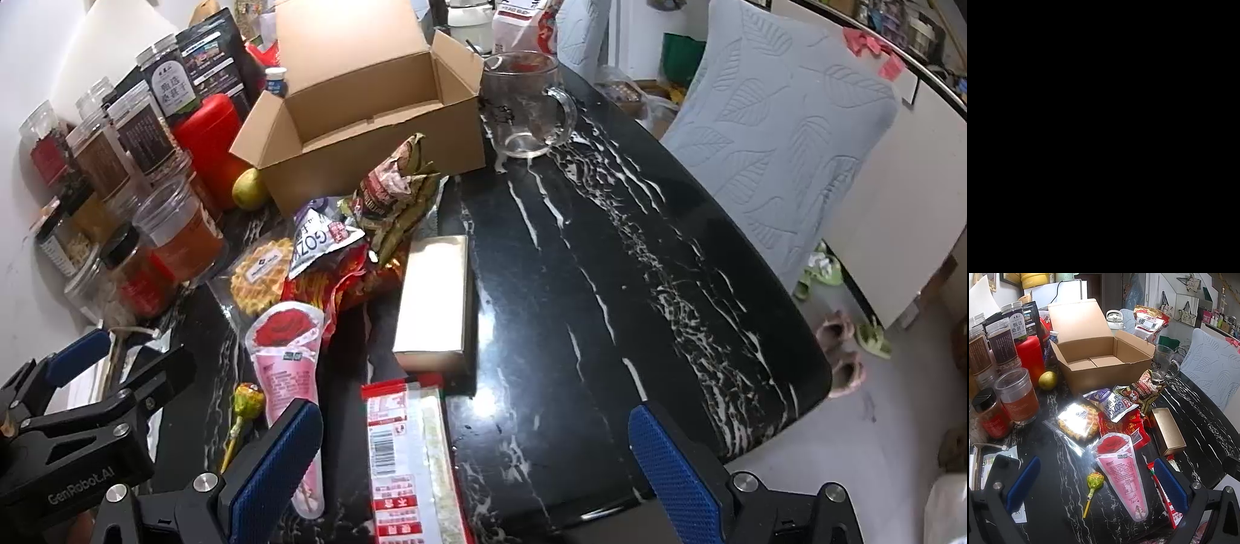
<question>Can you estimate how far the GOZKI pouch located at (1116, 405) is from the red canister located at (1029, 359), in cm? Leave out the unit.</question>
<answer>26.8</answer>
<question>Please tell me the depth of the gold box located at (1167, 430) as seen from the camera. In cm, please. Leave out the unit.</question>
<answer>24.2</answer>
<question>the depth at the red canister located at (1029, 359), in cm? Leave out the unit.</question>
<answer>31.8</answer>
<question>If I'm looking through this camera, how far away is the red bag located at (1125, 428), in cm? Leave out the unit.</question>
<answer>25.4</answer>
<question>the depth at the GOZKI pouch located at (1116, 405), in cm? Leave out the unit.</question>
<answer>25.5</answer>
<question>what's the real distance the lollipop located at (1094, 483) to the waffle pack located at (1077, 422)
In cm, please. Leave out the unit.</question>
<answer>12.3</answer>
